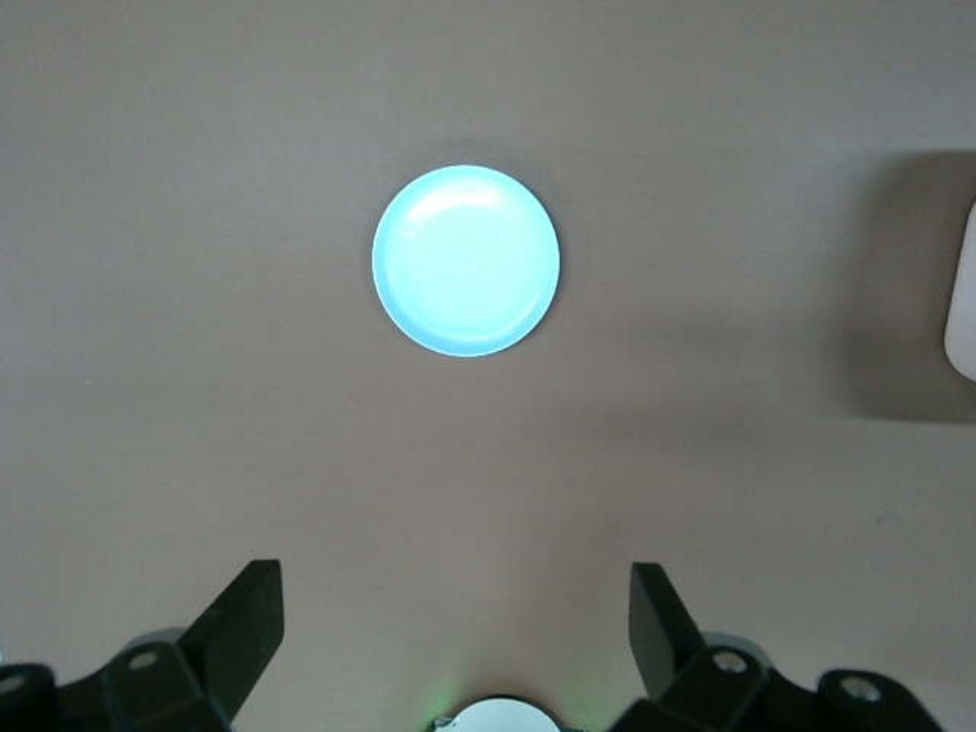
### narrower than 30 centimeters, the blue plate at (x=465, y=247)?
yes

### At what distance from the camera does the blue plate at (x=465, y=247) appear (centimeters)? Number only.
58.5

